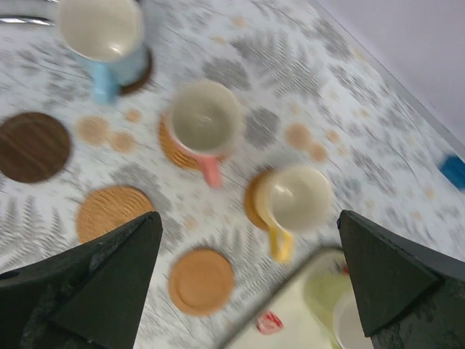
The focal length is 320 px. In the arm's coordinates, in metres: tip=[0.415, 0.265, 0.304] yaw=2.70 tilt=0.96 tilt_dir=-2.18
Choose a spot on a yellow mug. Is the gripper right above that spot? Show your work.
Yellow mug: pixel (297, 198)
Spot straight below the gripper: (202, 206)
Offset right in the image ≈ 0.112 m
Offset up in the image ≈ 0.010 m
Image right, in the arm's axes = (cos(yaw), sin(yaw)) = (cos(2.70), sin(2.70)) = (-0.904, 0.427)
Image up, in the arm's axes = (-sin(yaw), cos(yaw)) = (-0.427, -0.904)
Move = offset right × image right + offset up × image up = 0.112 × (-0.904, 0.427) + 0.010 × (-0.427, -0.904) = (-0.106, 0.039) m
Goal = tip + move = (0.415, 0.265) + (-0.106, 0.039) = (0.309, 0.304) m
Length of the move = √((-0.106)² + 0.039²) = 0.113 m
Lined up (within 0.02 m)? 0.113 ≥ 0.02, so no
